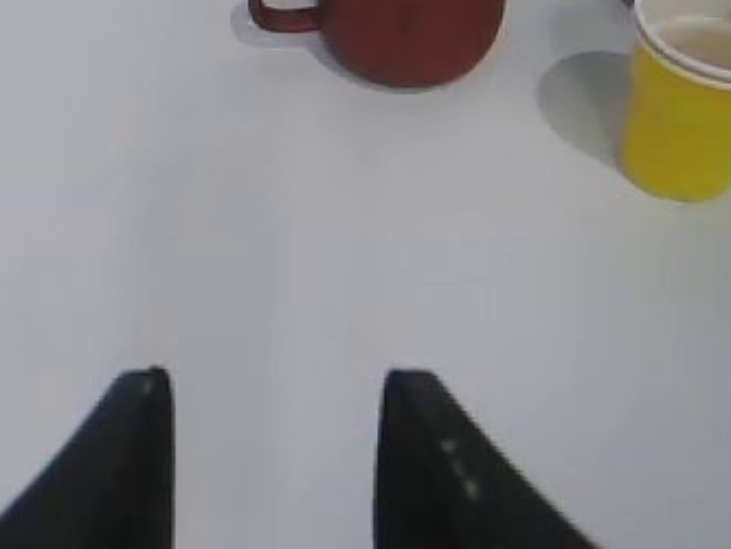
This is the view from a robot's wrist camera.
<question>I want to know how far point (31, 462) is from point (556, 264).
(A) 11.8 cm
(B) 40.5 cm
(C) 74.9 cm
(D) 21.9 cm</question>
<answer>(D)</answer>
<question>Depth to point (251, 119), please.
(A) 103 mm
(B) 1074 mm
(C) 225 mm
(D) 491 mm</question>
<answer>(D)</answer>
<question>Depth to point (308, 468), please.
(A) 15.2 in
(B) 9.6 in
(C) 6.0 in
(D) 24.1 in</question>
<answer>(A)</answer>
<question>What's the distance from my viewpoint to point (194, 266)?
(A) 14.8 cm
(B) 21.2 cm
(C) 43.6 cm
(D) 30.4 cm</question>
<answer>(C)</answer>
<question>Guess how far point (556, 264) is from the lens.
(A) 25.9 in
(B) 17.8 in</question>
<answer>(B)</answer>
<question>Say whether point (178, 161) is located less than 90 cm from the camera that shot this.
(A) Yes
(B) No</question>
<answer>(A)</answer>
